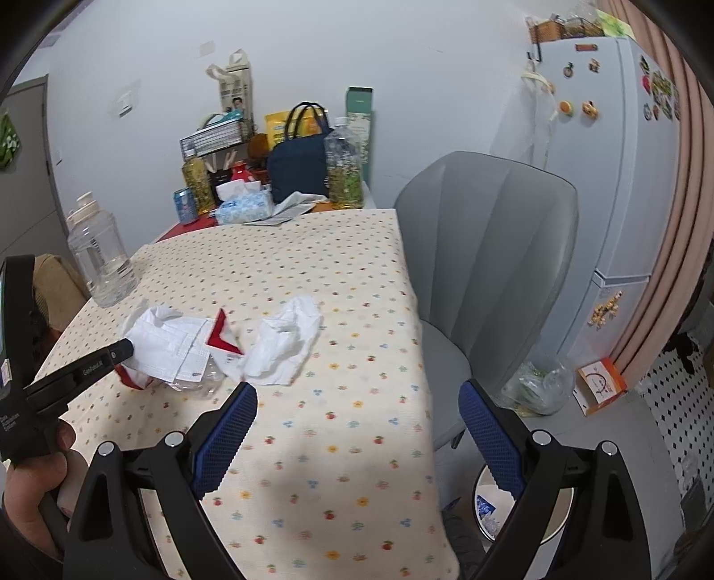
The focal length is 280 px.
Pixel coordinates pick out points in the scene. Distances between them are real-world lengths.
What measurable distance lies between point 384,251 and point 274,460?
0.359 m

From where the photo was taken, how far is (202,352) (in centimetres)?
24.0

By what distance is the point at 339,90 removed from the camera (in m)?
0.769

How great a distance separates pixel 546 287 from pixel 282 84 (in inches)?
41.14

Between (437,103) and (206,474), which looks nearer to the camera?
(206,474)

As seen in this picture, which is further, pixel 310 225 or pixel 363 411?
pixel 310 225

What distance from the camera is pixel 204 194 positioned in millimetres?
765

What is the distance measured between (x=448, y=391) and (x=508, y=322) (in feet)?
0.665

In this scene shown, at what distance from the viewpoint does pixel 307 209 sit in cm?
65.0

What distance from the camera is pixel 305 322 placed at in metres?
0.301

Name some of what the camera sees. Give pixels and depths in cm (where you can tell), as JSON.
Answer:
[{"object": "crumpled tissue", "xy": [286, 344], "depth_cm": 26.2}, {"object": "clear plastic wrapper", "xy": [197, 384]}, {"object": "small bin", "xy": [500, 504]}, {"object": "grey chair", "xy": [482, 268], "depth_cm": 56.1}]

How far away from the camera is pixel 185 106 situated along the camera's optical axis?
71.2 centimetres

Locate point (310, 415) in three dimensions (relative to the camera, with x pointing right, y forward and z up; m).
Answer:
(-0.040, 0.222, -0.095)

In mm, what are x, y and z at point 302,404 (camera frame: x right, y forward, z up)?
(-48, 230, -88)

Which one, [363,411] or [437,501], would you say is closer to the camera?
[437,501]

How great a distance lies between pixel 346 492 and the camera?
167 mm

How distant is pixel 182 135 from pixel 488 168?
111.3cm

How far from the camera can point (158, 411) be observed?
216 millimetres
